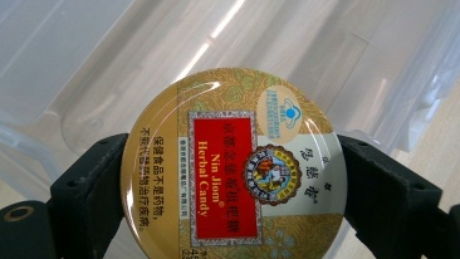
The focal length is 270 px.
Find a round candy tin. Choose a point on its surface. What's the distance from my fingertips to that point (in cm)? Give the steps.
Where the fingertips would meet: at (228, 151), depth ≈ 11.4 cm
Round candy tin: at (235, 185), depth ≈ 7.9 cm
Ahead = object depth - fingertip depth = 7.9 - 11.4 = -3.5 cm
Right of the fingertips ≈ -0.1 cm
Down from the fingertips ≈ 0.7 cm
Distance = √(ahead² + right² + down²) = √((-3.5)² + (-0.1)² + 0.7²) = 3.6 cm
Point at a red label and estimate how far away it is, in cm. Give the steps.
Pixel: (224, 203)
Opposite edges: (220, 118), (226, 238)
Size in the image = √((226 - 220)² + (238 - 118)²) = 120 px
Actual size ≈ 3.4 cm
Depth = focal length · actual size / size in the image = 270 · 3.4 / 120 = 7.7 cm
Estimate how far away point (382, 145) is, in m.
0.215
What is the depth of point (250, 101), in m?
0.082
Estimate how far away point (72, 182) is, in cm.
6.7
